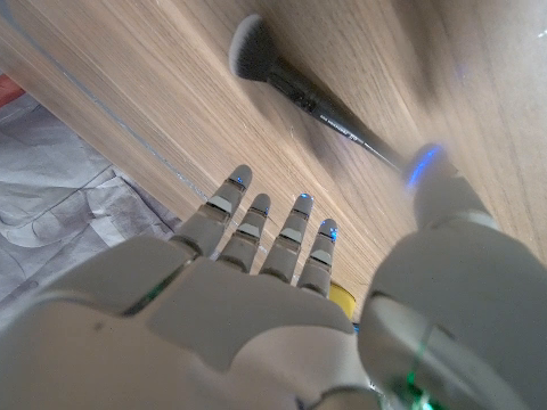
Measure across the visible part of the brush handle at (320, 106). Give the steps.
Real size ≈ 11.2 cm
Edges: (271, 67), (400, 170)
Size in pixels = √((400 - 271)² + (170 - 67)²) = 165 px
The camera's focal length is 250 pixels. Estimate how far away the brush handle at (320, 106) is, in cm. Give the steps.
Distance from the camera = focal length · real size / size in pixels = 250 · 11.2 / 165 = 17.0 cm
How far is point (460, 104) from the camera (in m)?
0.14
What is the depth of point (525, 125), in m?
0.13
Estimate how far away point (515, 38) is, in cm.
10.6
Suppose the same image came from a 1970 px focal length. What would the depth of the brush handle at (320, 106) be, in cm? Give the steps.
Distance from the camera = focal length · real size / size in pixels = 1970 · 11.2 / 165 = 133.7 cm
